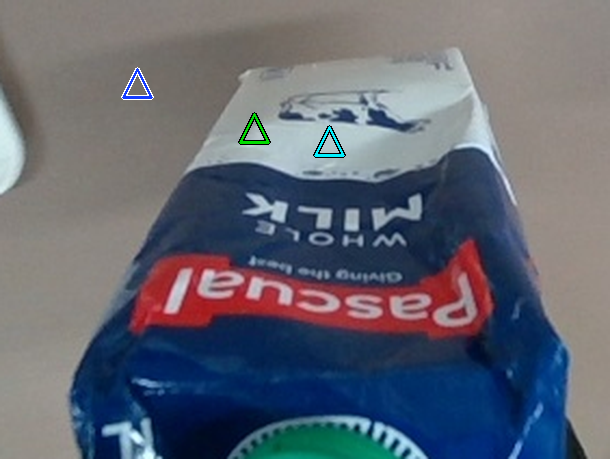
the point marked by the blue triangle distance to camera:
0.481 m
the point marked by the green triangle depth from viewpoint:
0.218 m
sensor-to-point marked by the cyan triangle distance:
0.205 m
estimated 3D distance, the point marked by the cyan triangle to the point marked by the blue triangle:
0.300 m
